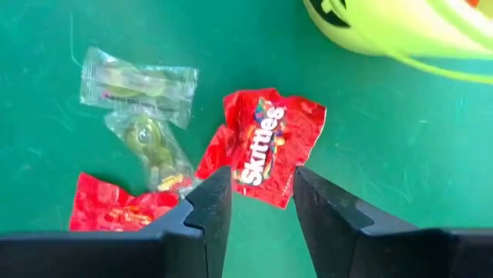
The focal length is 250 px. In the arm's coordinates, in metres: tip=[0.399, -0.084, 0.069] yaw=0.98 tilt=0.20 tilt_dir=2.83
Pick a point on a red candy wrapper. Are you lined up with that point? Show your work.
Red candy wrapper: pixel (263, 144)
Spot straight below the gripper: (265, 149)
Offset right in the picture ≈ -0.001 m
Offset up in the picture ≈ 0.003 m
Picture right, in the arm's axes = (cos(yaw), sin(yaw)) = (cos(0.98), sin(0.98)) = (0.557, 0.830)
Picture up, in the arm's axes = (-sin(yaw), cos(yaw)) = (-0.830, 0.557)
Move = offset right · picture right + offset up · picture up = -0.001 · (0.557, 0.830) + 0.003 · (-0.830, 0.557) = (-0.003, 0.001) m
Target = tip + move = (0.399, -0.084) + (-0.003, 0.001) = (0.396, -0.083) m
Distance to move = √((-0.003)² + 0.001²) = 0.003 m
Lined up (within 0.02 m)? 0.003 < 0.02, so yes
